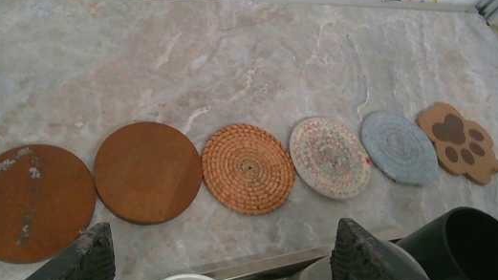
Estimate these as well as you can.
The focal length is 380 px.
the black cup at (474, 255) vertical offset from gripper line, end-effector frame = Down: 192mm
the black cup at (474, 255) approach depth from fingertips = 165mm
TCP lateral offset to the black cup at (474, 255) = Right: 225mm
